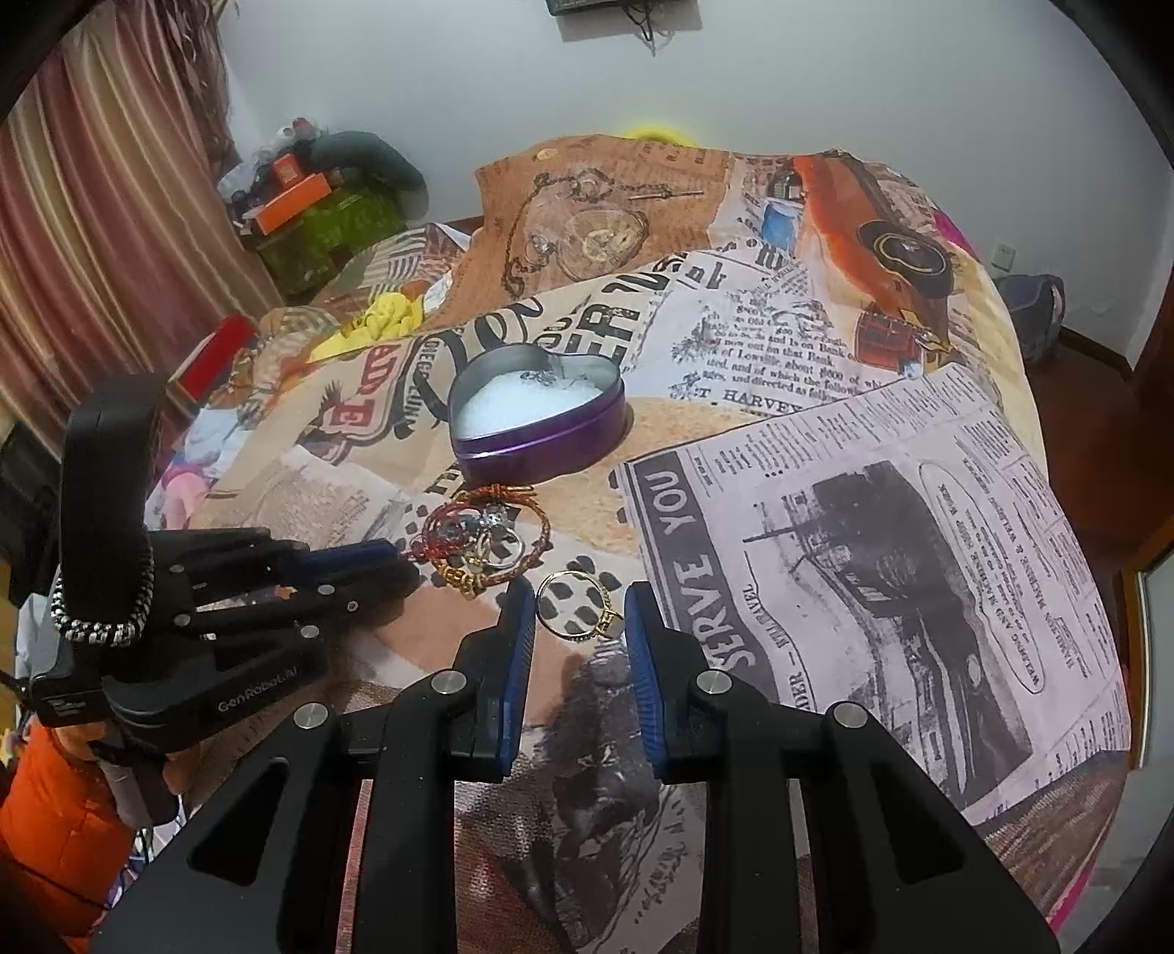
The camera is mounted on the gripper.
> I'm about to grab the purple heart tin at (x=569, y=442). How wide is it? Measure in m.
0.095 metres
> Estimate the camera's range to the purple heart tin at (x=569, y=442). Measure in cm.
22.7 centimetres
